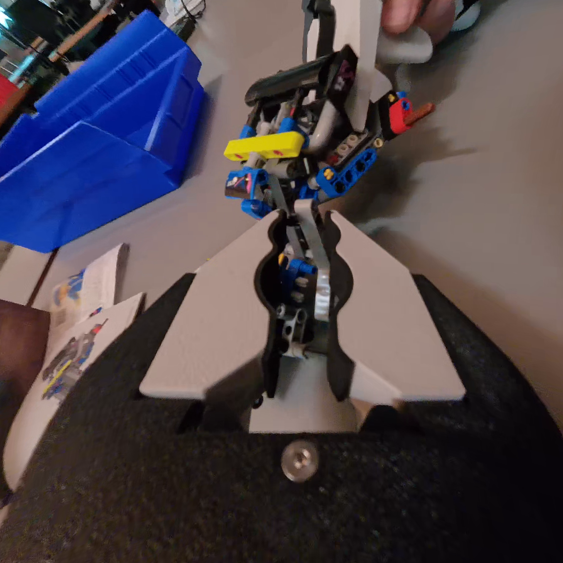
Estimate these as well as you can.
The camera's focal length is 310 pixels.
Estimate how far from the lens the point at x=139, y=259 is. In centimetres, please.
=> 31.7 cm.
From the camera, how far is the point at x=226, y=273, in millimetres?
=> 98 mm.
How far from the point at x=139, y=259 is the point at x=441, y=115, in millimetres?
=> 290 mm.
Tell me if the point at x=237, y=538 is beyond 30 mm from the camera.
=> Yes.
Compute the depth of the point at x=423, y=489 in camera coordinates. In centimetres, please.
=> 4.9 cm.
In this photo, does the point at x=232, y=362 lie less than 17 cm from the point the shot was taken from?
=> Yes.
